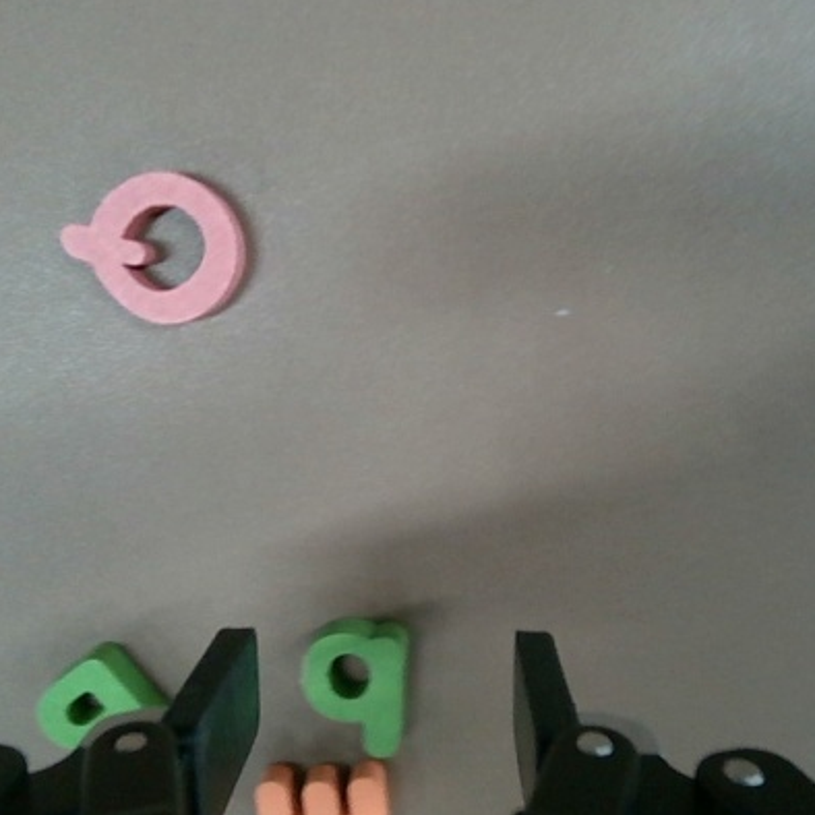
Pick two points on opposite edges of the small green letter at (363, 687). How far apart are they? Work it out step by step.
Physical size ≈ 2.5 cm
Edge pixels: (302, 685), (407, 690)
Apparent size = √((407 - 302)² + (690 - 685)²) = 105 px
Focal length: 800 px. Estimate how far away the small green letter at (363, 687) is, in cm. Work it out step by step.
Depth = focal length × physical size / apparent size = 800 × 2.5 / 105 = 19.0 cm
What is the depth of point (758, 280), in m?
0.179
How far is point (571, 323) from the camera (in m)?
0.182
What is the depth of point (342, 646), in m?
0.190
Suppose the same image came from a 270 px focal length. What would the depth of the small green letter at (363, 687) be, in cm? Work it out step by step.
Depth = focal length × physical size / apparent size = 270 × 2.5 / 105 = 6.4 cm
